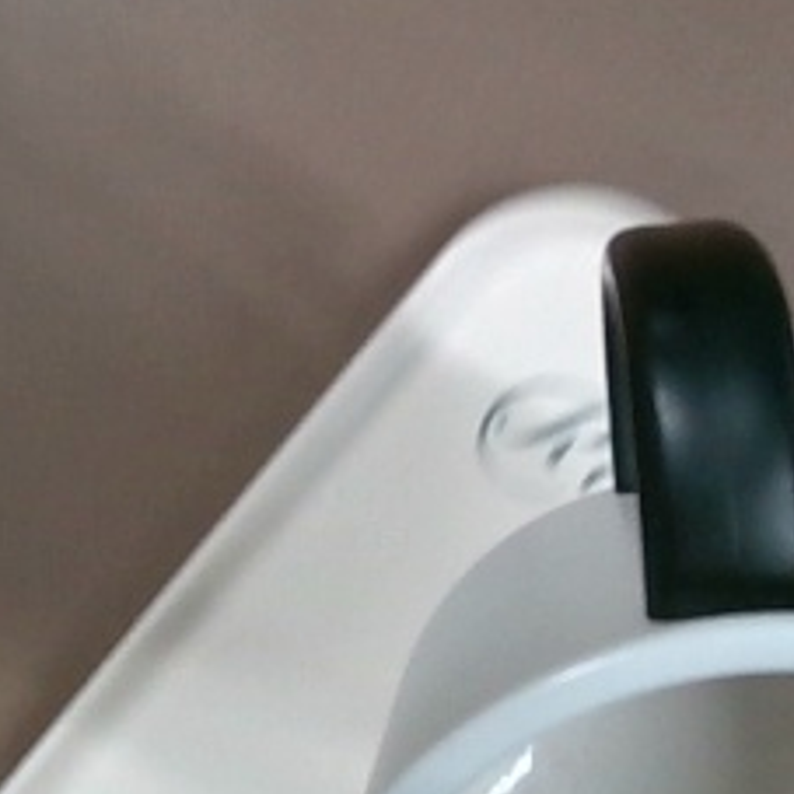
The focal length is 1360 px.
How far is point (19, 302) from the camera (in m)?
0.297
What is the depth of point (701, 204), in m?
0.292
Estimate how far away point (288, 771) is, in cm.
30.1
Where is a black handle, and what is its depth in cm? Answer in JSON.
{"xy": [708, 417], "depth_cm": 12.7}
